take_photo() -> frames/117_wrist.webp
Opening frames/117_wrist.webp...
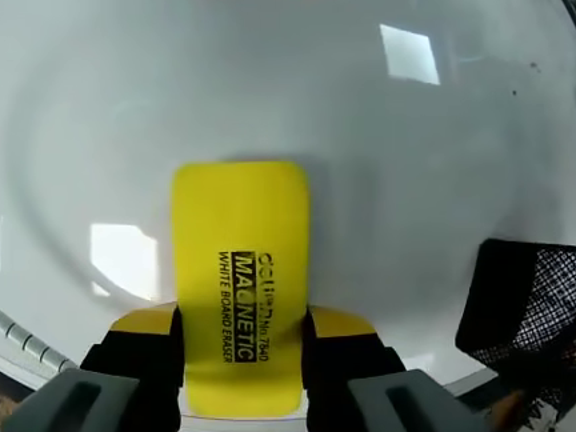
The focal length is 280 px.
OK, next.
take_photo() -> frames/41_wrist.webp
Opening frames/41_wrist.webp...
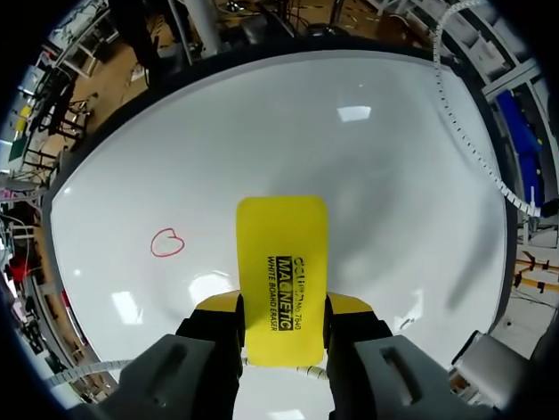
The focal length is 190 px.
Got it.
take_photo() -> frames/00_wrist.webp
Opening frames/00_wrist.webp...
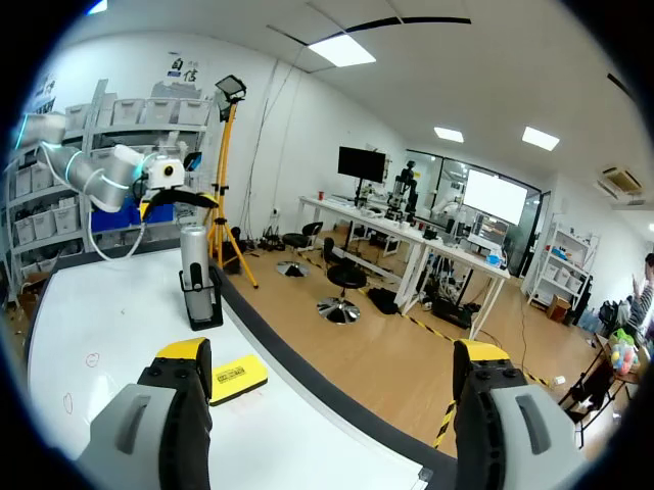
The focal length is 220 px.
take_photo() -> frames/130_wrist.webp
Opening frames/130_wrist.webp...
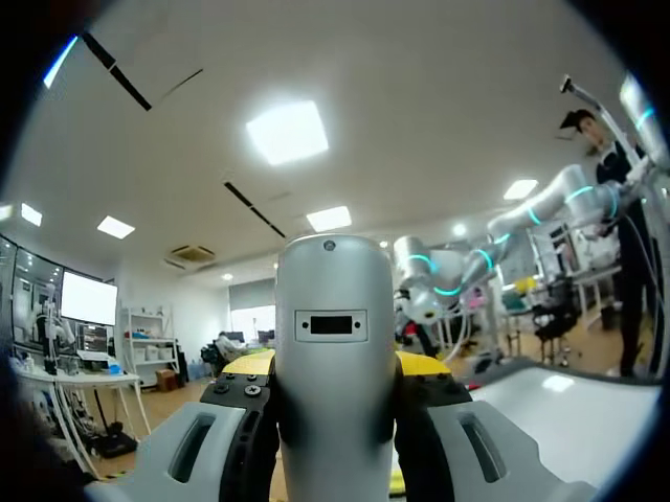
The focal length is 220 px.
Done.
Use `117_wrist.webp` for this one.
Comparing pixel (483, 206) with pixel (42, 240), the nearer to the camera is pixel (42, 240).
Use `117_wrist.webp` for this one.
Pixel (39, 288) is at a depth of 11.0 centimeters.
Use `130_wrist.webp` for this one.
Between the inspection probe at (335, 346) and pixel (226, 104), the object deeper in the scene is pixel (226, 104).
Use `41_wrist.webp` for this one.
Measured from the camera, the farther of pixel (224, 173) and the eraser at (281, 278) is pixel (224, 173).
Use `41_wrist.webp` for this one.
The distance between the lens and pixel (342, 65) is 15.7 centimeters.
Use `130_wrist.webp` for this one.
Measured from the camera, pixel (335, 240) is 7.9 centimeters away.
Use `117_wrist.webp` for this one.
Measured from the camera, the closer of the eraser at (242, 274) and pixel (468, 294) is the eraser at (242, 274).
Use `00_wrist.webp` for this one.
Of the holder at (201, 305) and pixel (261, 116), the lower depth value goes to the holder at (201, 305).
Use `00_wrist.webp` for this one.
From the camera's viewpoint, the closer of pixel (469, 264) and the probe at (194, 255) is the probe at (194, 255).
